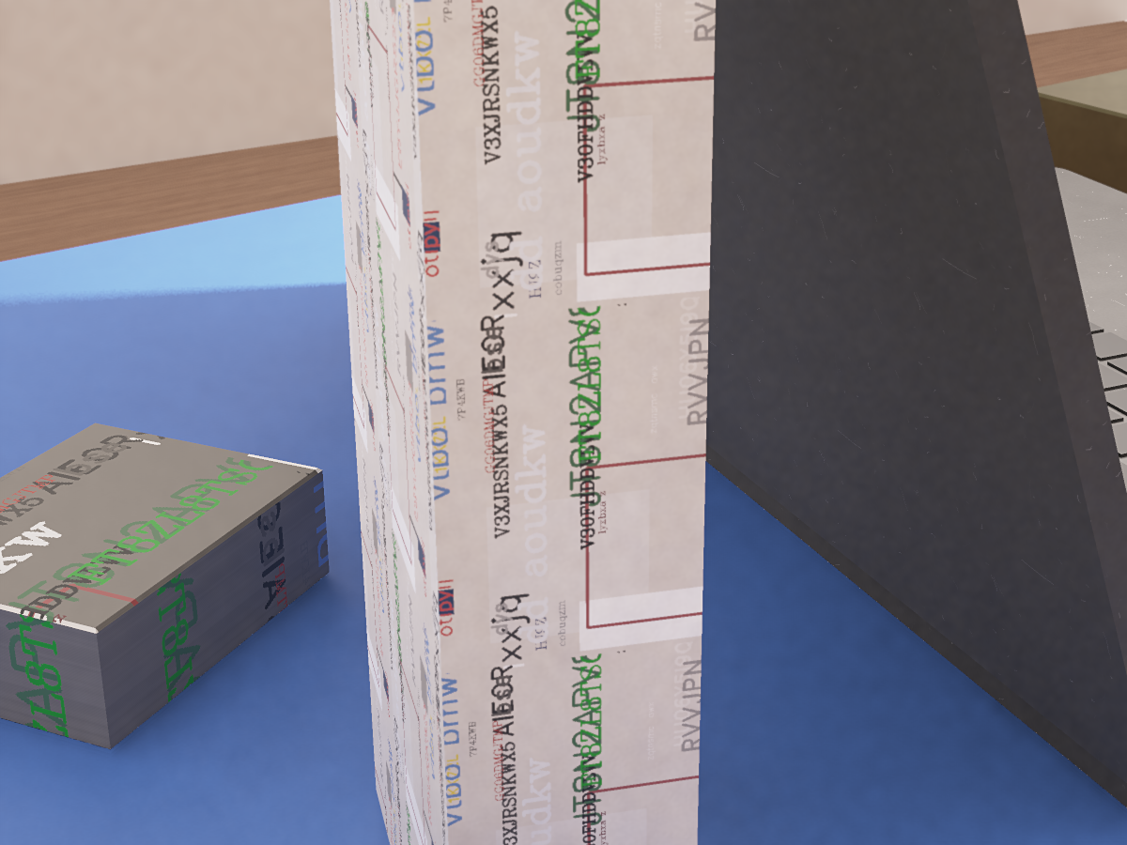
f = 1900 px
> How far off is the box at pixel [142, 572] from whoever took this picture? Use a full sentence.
The camera is separated from the box at pixel [142, 572] by 40.3 cm.
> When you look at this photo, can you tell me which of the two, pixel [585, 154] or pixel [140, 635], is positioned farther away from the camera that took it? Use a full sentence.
Seen from the camera, of pixel [585, 154] and pixel [140, 635] the further one is pixel [140, 635].
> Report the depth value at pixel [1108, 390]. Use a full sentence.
The scene depth at pixel [1108, 390] is 53.3 cm.
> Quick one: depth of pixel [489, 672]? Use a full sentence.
Pixel [489, 672] is at a depth of 26.5 cm.
